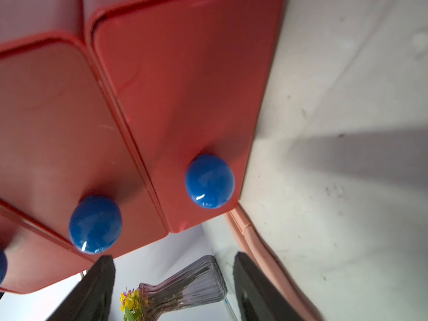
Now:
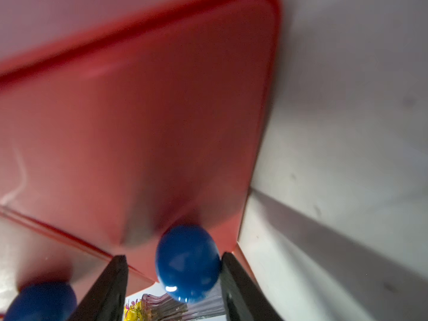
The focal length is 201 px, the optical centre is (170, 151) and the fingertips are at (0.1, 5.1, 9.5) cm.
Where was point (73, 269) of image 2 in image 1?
[122, 184]
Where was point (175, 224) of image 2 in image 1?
[201, 152]
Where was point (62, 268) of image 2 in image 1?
[116, 180]
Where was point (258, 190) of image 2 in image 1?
[261, 128]
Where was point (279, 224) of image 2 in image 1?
[279, 144]
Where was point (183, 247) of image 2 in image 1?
[207, 168]
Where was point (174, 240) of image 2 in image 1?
[200, 164]
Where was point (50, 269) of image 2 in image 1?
[109, 178]
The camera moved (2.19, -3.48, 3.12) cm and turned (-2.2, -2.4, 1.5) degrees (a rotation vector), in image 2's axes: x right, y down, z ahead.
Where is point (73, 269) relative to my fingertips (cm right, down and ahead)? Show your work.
Same point in image 1: (122, 184)
Lens distortion: small
With the camera's turn undone = (122, 184) rotated by (2.2, 2.4, -1.5) degrees = (132, 177)
Parallax in y = 177 - 269 = -92 px
Pixels from centre = 177 - 151 = 26 px
Depth = (focal length * move down - pixels from centre * move ahead) / parallax = (201 * (-3.48) - 26 * 3.12) / (-92) = (-699.48 - 81.12) / (-92) = -780.6 / (-92) = 8.5 cm
Right of the camera ~ -4.1 cm
Down from the camera ~ 4.6 cm
From the fingertips = (right, down, depth) - fingertips = (-4.1, 4.6, 8.5) - (0.1, 5.1, 9.5) = (-4.2, -0.5, -1.0) cm
Would closing now pinch that exact spot? maybe
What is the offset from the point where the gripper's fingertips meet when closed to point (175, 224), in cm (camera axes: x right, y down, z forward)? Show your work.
Same point in image 1: (201, 152)
Lens distortion: small
With the camera's turn undone = (201, 152) rotated by (2.2, 2.4, -1.5) degrees = (210, 143)
Parallax in y = 143 - 224 = -81 px
Pixels from centre = 143 - 151 = -8 px
Depth = (focal length * move down - pixels from centre * move ahead) / parallax = (201 * (-3.48) - (-8) * 3.12) / (-81) = (-699.48 - (-24.96)) / (-81) = -674.52 / (-81) = 8.3 cm
Right of the camera ~ 0.2 cm
Down from the camera ~ 2.8 cm
From the fingertips = (right, down, depth) - fingertips = (0.2, 2.8, 8.3) - (0.1, 5.1, 9.5) = (0.1, -2.3, -1.2) cm
Would closing now pinch that exact spot? no
